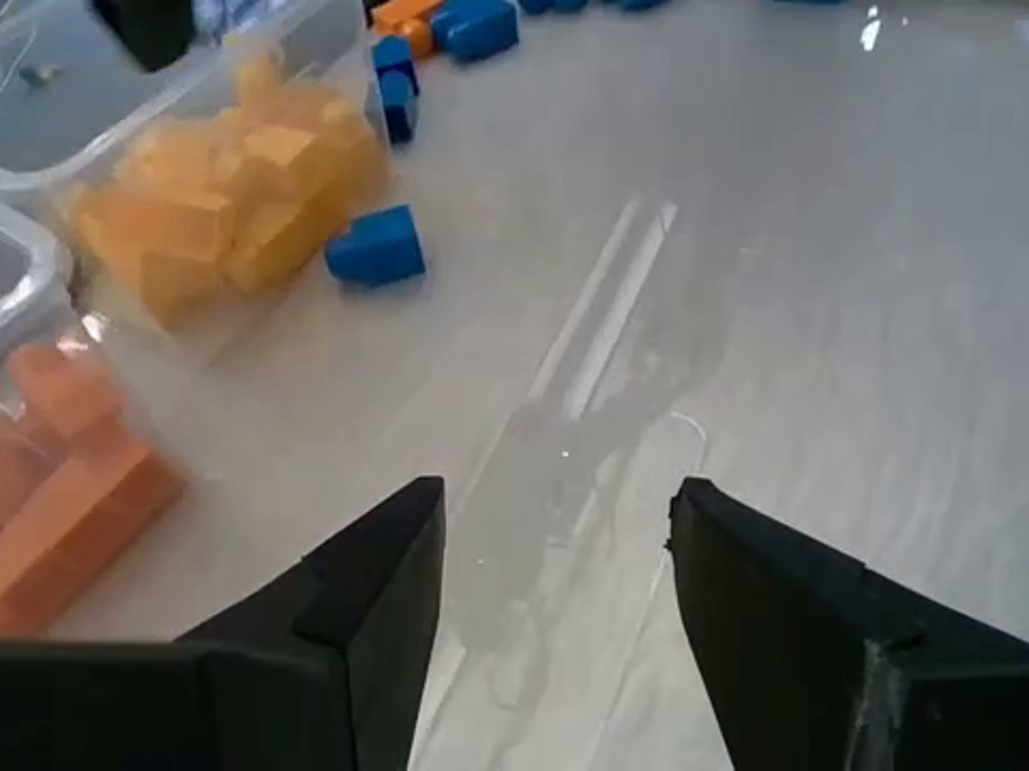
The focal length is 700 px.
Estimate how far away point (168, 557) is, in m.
0.351
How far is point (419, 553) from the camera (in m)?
0.085
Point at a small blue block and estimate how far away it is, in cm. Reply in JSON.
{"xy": [391, 54], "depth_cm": 55.6}
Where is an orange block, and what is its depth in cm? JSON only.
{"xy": [71, 397], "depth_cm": 30.8}
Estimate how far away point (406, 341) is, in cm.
41.0
